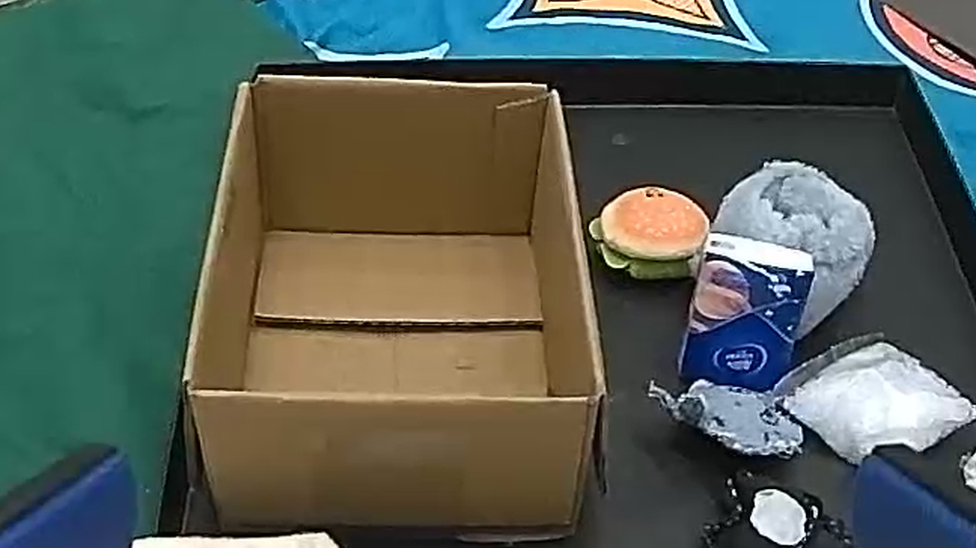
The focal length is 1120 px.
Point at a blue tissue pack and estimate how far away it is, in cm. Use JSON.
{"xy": [752, 292], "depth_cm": 49.5}
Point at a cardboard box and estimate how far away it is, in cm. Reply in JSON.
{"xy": [392, 347], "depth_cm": 52.6}
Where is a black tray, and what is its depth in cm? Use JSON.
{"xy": [684, 122], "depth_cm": 67.8}
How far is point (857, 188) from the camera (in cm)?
63.9
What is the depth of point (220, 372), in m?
0.445
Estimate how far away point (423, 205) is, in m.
0.562
